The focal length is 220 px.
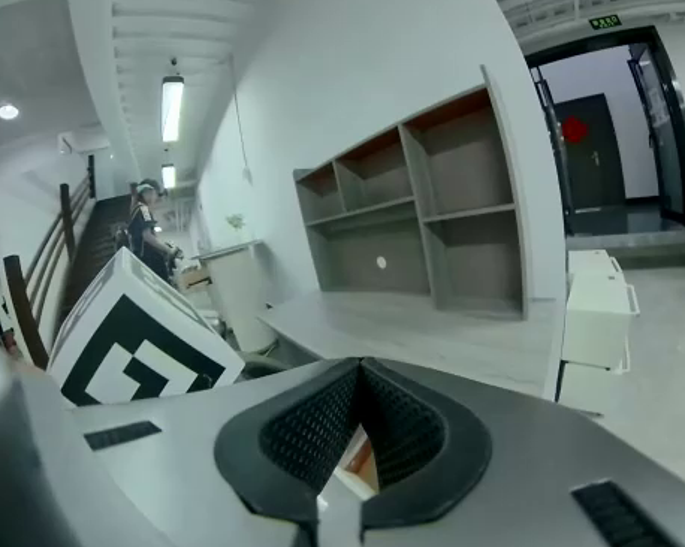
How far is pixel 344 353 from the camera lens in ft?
1.76

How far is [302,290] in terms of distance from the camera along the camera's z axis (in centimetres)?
148.5

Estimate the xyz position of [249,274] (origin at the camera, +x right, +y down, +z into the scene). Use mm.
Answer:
(-605, 11, 1438)

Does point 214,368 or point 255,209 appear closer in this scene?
point 214,368

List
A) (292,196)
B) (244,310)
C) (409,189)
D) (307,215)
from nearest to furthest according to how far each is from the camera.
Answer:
1. (409,189)
2. (307,215)
3. (292,196)
4. (244,310)

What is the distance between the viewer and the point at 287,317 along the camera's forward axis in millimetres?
864

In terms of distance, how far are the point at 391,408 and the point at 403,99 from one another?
0.79 meters

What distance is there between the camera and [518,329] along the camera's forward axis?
406 millimetres

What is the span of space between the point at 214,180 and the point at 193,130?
917 millimetres

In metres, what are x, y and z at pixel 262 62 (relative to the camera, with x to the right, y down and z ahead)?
(-0.566, -1.347, 1.087)

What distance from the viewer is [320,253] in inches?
41.68

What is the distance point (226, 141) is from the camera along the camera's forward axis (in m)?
1.89

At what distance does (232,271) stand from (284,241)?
14.97 inches

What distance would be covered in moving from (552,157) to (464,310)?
449 mm

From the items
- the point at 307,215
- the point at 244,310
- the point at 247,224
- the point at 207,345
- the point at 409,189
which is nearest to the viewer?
the point at 207,345

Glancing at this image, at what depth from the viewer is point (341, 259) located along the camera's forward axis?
1063 mm

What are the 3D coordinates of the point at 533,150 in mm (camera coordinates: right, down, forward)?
(447, -284, 376)

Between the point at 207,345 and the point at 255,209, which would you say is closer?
the point at 207,345

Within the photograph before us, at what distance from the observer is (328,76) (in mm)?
750

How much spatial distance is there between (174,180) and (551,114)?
19.449 ft

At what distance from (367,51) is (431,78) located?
0.995 ft

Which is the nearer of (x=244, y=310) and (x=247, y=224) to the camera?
(x=244, y=310)

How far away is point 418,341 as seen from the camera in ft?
1.65
